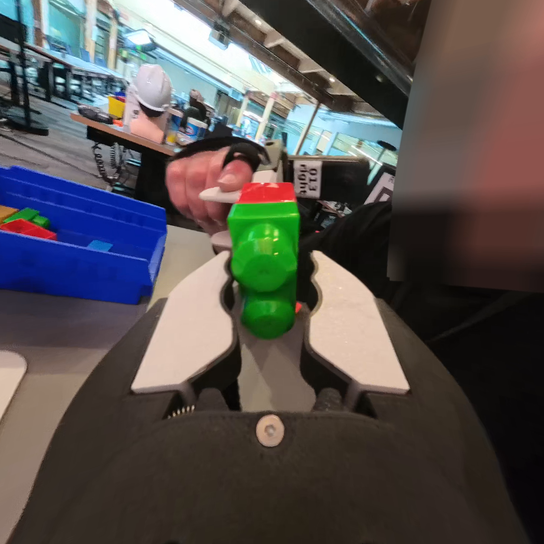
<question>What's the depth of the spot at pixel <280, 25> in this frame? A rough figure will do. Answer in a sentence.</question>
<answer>The camera sees the spot at pixel <280, 25> at a depth of 3.2 m.</answer>
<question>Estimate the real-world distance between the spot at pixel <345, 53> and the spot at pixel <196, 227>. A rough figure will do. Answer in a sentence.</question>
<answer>The segment joining the spot at pixel <345, 53> and the spot at pixel <196, 227> has a length of 3.7 m.</answer>
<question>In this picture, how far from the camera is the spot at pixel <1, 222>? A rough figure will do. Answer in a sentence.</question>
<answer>The distance between the lens and the spot at pixel <1, 222> is 0.4 m.</answer>
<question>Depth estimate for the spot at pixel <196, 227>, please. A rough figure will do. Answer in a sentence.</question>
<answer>The range from the camera to the spot at pixel <196, 227> is 2.4 m.</answer>
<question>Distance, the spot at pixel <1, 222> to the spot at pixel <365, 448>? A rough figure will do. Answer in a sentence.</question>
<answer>Measured in 3D, the distance from the spot at pixel <1, 222> to the spot at pixel <365, 448> is 0.6 m.</answer>
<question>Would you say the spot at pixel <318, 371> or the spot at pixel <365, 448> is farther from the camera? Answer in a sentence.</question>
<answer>When the spot at pixel <318, 371> and the spot at pixel <365, 448> are compared by camera distance, the farther is the spot at pixel <318, 371>.</answer>
